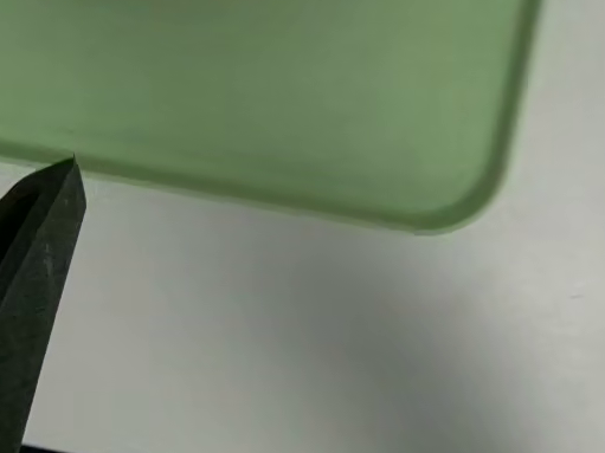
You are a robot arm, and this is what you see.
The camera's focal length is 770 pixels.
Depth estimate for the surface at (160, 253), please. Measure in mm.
354 mm

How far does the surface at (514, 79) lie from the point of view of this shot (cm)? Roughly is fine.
33 cm

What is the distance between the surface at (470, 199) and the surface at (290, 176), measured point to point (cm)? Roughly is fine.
8 cm

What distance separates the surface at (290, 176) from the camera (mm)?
344 mm

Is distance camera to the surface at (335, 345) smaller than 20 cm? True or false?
false

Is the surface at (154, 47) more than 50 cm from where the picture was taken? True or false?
false

